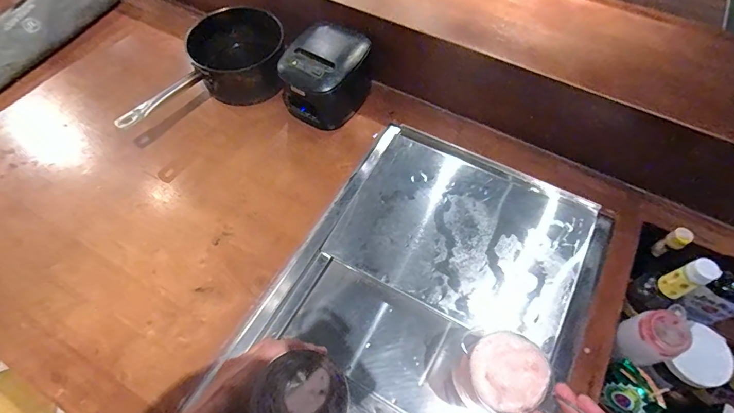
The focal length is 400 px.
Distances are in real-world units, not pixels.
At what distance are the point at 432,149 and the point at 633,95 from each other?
0.35m

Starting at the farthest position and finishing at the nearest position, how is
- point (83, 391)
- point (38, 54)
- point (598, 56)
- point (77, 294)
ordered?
point (38, 54), point (598, 56), point (77, 294), point (83, 391)

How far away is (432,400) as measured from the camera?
57.4cm

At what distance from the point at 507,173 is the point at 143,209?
64.5cm

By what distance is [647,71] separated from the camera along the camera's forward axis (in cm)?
68.7

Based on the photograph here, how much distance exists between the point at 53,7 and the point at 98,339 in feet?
2.52

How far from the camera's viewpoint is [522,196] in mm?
688

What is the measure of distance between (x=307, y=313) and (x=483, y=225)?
318mm

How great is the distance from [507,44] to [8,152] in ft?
3.03

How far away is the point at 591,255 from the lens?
0.64 metres

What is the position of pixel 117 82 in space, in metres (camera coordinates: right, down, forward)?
(-0.542, -0.270, 0.872)

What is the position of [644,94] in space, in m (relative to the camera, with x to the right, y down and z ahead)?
(0.474, -0.191, 0.686)

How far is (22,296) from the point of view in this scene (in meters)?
0.61

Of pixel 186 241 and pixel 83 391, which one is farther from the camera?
pixel 186 241

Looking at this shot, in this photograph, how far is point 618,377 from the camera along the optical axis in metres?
0.60

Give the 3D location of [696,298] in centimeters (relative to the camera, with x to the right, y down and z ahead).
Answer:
(52.9, 14.8, 64.5)

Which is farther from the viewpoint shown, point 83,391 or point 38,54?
point 38,54

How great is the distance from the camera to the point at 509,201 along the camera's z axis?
0.69m

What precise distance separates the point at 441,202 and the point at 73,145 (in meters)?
0.70

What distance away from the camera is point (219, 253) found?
65.9 cm

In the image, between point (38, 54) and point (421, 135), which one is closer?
point (421, 135)

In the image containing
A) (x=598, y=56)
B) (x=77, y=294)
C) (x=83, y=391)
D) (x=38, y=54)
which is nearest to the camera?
(x=83, y=391)

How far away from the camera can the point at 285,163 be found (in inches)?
29.45
